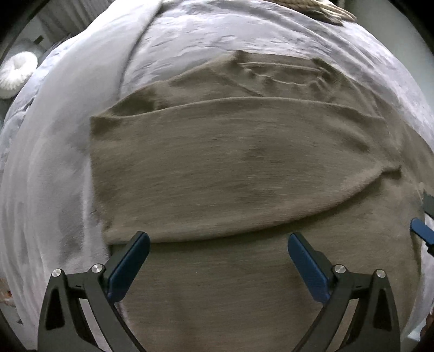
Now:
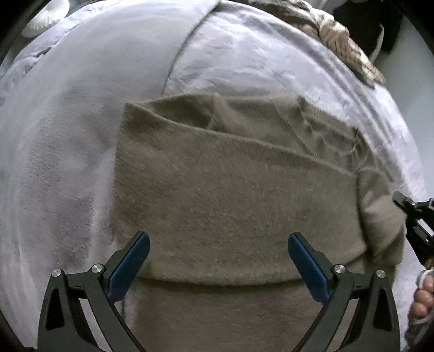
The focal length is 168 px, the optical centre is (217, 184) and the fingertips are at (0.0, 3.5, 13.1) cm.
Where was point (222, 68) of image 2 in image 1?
[164, 58]
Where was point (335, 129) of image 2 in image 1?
[288, 65]
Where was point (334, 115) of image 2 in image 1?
[285, 54]
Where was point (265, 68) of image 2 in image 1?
[204, 42]
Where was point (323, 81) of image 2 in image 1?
[268, 31]
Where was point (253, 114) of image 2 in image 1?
[192, 83]
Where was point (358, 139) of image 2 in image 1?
[323, 68]
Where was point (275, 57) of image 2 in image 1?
[214, 29]
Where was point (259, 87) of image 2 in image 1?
[199, 59]
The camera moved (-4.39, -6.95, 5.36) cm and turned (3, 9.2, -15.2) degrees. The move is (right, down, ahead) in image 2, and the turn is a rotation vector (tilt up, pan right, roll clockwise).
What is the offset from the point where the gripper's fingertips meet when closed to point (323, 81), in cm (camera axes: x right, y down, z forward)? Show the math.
In image 1: (268, 31)
Lens distortion: significant, but it mostly cancels in the depth
Without the rotation = (268, 31) rotated by (-3, -9.2, 15.2) degrees = (272, 67)
Disparity in x = 272 − 323 = -51 px
Pixels from centre = 272 − 217 = 55 px
Depth = (focal length × move right − pixels from centre × move ahead) ÷ disparity = (168 × (-4.39) − 55 × 5.36) ÷ (-51) = (-737.52 − 294.8) ÷ (-51) = -1032.32 ÷ (-51) = 20.2 cm
Right of the camera ≈ 17.8 cm
Down from the camera ≈ -17.2 cm
Offset = (right, down, depth) − fingertips = (17.8, -17.2, 20.2) − (0.0, 3.5, 13.1) = (17.8, -20.7, 7.1) cm
Between the fingers? no
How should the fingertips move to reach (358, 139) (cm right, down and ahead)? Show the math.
In image 1: (323, 68)
Lens distortion: too large to triangulate
Depth ≈ 17.8 cm
Right of the camera ≈ 21.1 cm
Down from the camera ≈ -6.7 cm
Offset = (right, down, depth) − fingertips = (21.1, -6.7, 17.8) − (0.0, 3.5, 13.1) = (21.1, -10.2, 4.7) cm
Between the fingers? no
